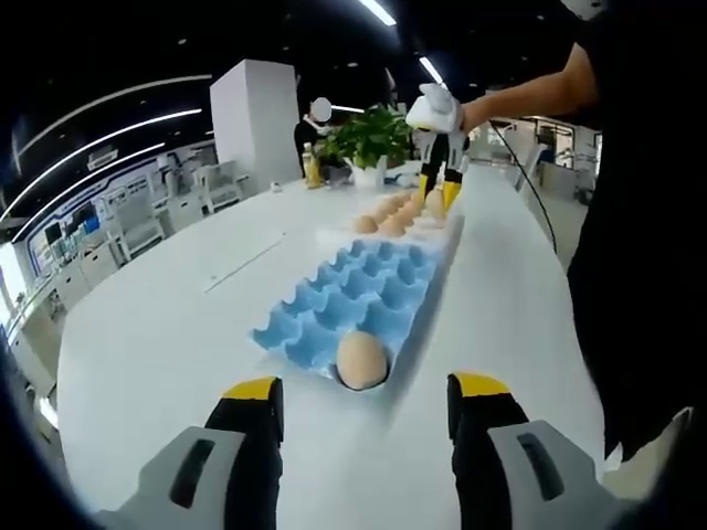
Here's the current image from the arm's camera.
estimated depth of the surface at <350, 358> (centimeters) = 17.1
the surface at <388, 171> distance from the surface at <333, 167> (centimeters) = 36.8
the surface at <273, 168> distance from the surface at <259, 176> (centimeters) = 25.8
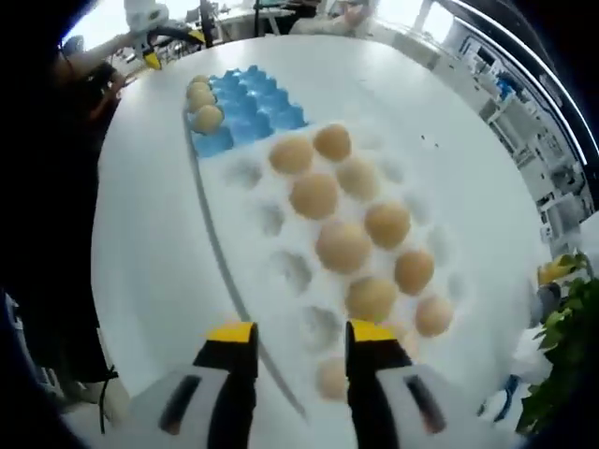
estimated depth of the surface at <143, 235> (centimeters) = 17.3
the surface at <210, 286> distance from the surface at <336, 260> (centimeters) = 11.7
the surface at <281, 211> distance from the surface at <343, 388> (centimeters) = 16.9
